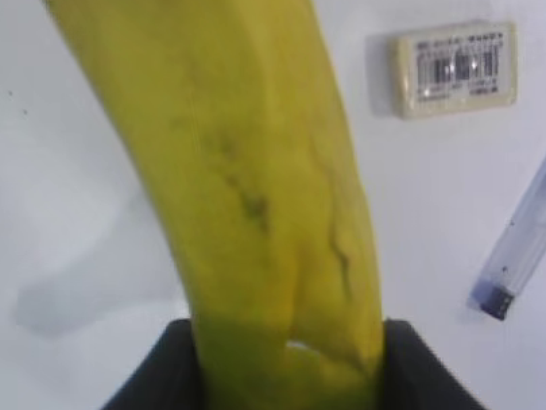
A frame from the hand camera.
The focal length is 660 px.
the small eraser physical width (inches) = 1.3
the small eraser depth value (inches) = 7.3
